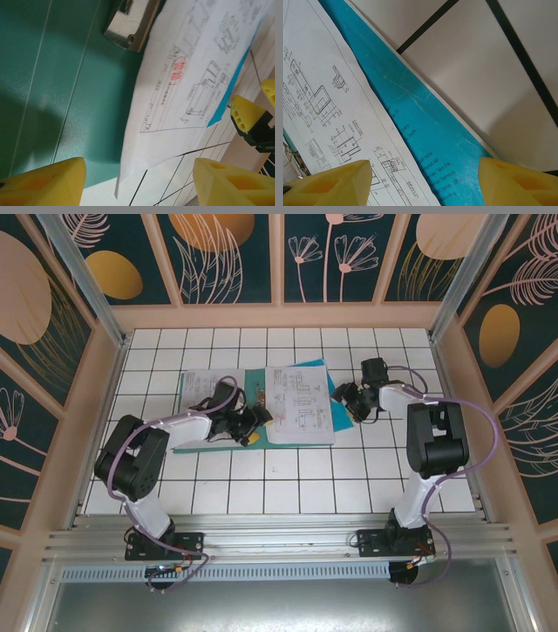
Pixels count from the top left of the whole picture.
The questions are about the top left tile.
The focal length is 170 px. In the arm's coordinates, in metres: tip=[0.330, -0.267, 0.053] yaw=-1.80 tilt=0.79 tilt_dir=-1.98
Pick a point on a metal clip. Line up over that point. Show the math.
Metal clip: at (128, 26)
Going straight down, the gripper lands at: (99, 131)
Gap right in the picture: about 0.027 m
Gap up in the picture: about 0.065 m
Picture right, in the arm's axes = (cos(yaw), sin(yaw)) = (cos(-1.80), sin(-1.80)) = (-0.227, -0.974)
Picture up, in the arm's axes = (-sin(yaw), cos(yaw)) = (0.974, -0.227)
Move = gap right * picture right + gap up * picture up = 0.027 * (-0.227, -0.974) + 0.065 * (0.974, -0.227) = (0.057, -0.041) m
Goal = tip + move = (0.330, -0.267) + (0.057, -0.041) = (0.387, -0.308) m
Distance to move = sqrt(0.057^2 + (-0.041)^2) = 0.070 m
Lined up before moving (within 0.02 m)? 0.070 >= 0.02, so no
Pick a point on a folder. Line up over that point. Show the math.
Folder: at (64, 86)
Going straight down, the gripper lands at: (99, 131)
Gap right in the picture: about -0.015 m
Gap up in the picture: about 0.041 m
Picture right, in the arm's axes = (cos(yaw), sin(yaw)) = (cos(-1.80), sin(-1.80)) = (-0.227, -0.974)
Picture up, in the arm's axes = (-sin(yaw), cos(yaw)) = (0.974, -0.227)
Move = gap right * picture right + gap up * picture up = -0.015 * (-0.227, -0.974) + 0.041 * (0.974, -0.227) = (0.043, 0.005) m
Goal = tip + move = (0.330, -0.267) + (0.043, 0.005) = (0.373, -0.262) m
Distance to move = sqrt(0.043^2 + 0.005^2) = 0.043 m
Lined up before moving (within 0.02 m)? 0.043 >= 0.02, so no
